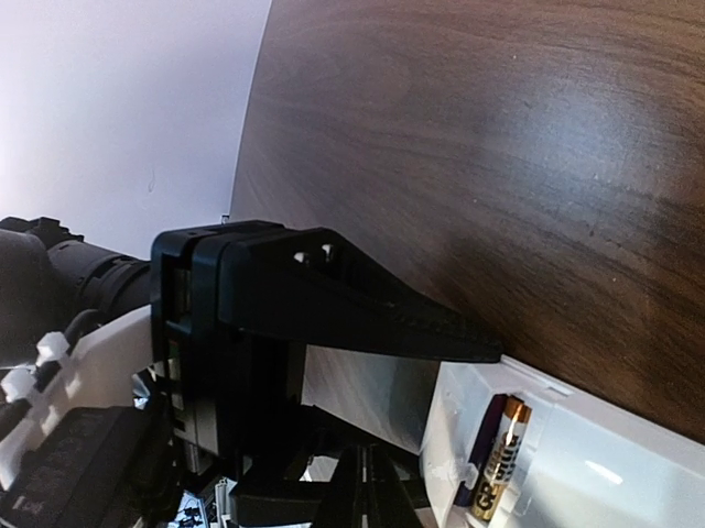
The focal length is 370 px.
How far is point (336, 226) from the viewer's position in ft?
0.71

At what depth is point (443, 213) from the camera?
0.446 feet

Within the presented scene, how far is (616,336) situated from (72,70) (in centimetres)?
69.8

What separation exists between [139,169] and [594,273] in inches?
25.19

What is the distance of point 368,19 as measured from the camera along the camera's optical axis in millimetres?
190

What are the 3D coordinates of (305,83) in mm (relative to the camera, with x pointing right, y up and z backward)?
(-42, 146, -280)

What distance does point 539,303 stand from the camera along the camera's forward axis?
9.7 centimetres

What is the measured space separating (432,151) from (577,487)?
4.90 inches

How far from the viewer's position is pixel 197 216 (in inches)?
23.96

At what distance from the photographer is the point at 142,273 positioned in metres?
0.13

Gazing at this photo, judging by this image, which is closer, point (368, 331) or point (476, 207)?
point (368, 331)

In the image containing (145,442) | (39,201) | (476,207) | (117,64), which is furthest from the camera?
(39,201)

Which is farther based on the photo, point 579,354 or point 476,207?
point 476,207

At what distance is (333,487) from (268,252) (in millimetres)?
57

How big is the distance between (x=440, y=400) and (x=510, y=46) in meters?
0.12

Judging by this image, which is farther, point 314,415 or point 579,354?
point 314,415

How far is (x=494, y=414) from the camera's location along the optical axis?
88 millimetres

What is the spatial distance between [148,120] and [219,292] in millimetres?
561

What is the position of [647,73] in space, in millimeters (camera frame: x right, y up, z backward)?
(71, 46, -64)

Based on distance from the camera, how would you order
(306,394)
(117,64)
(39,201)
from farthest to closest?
(39,201) > (117,64) > (306,394)

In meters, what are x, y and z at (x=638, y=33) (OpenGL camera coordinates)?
(0.072, 0.058, -0.064)

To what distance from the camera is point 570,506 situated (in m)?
0.06

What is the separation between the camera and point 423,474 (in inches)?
4.63
